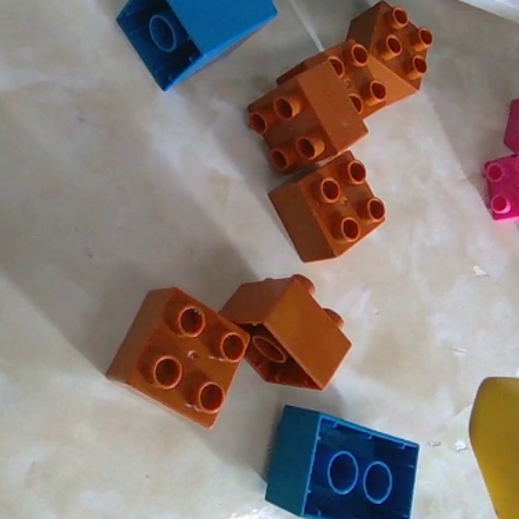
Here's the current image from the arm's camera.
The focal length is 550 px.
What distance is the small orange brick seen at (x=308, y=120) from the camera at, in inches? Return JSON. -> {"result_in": 7.6}
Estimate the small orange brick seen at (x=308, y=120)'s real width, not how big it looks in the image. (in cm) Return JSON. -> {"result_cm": 3.4}
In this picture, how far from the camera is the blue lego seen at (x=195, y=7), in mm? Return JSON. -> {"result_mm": 173}
